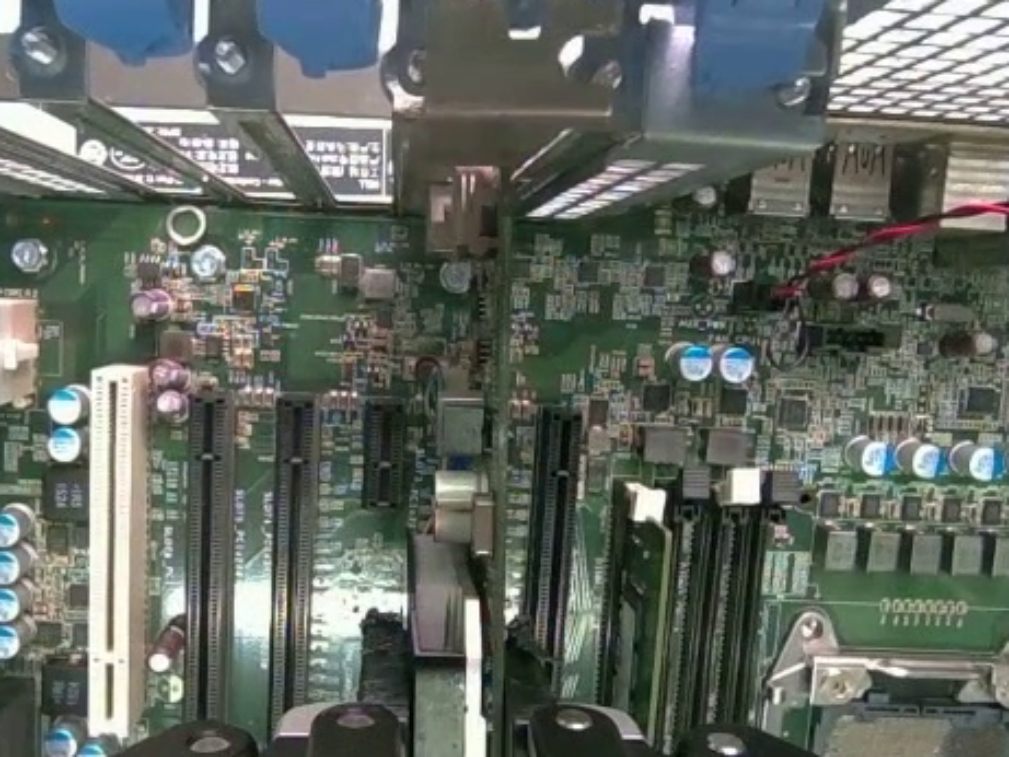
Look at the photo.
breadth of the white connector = 1.3 cm
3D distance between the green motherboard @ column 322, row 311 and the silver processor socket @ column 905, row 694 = 17.3 cm
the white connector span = 8.7 cm
